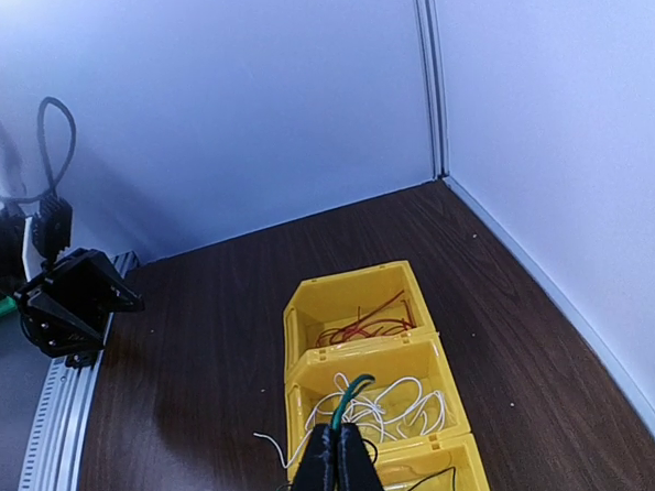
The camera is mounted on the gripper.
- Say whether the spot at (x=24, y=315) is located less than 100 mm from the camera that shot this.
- No.
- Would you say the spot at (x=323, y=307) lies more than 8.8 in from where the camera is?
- Yes.
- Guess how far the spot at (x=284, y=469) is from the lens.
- 36.2 cm.
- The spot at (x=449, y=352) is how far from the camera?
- 44.1 cm.
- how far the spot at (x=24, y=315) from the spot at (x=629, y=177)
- 61.6 cm.
